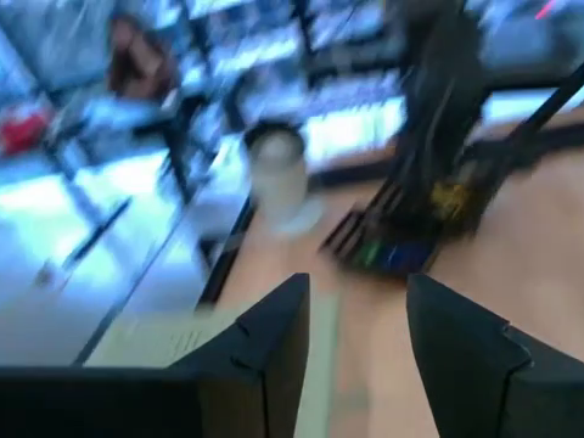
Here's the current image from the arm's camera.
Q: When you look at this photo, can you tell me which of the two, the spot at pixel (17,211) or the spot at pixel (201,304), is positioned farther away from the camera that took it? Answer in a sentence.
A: As for the spot at pixel (17,211) and the spot at pixel (201,304), the farther away is the spot at pixel (17,211).
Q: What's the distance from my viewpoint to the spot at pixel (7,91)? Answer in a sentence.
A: In this image, the depth of the spot at pixel (7,91) is roughly 3.65m.
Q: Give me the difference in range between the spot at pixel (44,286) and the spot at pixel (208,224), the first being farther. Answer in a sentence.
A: The range offset of the spot at pixel (44,286) beyond the spot at pixel (208,224) is 1.78m.
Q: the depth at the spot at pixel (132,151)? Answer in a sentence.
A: The spot at pixel (132,151) has a depth from the camera of 3.76m.
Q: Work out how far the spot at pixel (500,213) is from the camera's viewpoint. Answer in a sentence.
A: From where the picture was taken, the spot at pixel (500,213) is about 0.59m away.
